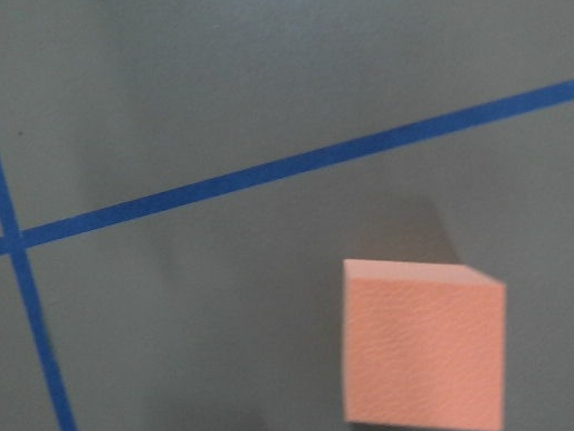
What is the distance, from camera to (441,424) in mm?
206

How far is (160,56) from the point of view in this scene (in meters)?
0.275

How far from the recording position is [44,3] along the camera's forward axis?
279 mm

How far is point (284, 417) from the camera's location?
274 mm

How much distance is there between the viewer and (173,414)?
279 mm

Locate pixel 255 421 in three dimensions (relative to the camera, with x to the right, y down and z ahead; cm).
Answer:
(-1.7, 11.1, 27.5)

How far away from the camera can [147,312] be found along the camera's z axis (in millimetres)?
279

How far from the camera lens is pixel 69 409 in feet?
0.929

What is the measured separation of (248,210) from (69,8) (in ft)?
0.480

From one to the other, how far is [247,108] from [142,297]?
117 millimetres

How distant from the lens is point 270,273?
0.273m

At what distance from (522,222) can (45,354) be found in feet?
0.869

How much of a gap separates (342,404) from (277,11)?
0.685ft

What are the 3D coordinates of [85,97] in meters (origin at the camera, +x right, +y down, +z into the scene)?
(-0.109, -0.064, 0.279)

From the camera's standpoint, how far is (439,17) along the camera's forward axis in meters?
0.262

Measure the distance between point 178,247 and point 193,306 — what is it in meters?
0.033

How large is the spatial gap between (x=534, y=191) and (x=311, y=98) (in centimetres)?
12.2

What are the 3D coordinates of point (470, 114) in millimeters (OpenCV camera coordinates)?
(92, -51, 262)
